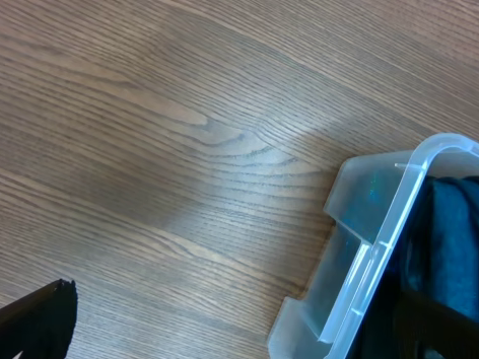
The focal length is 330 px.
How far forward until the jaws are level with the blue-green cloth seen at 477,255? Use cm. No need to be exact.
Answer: 12
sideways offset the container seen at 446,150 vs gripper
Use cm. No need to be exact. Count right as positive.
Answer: +15
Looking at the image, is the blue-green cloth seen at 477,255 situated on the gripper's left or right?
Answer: right
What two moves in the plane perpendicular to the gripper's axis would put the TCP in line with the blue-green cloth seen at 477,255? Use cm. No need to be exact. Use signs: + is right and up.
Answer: [+18, -8]
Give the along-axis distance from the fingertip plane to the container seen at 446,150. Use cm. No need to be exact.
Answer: 14
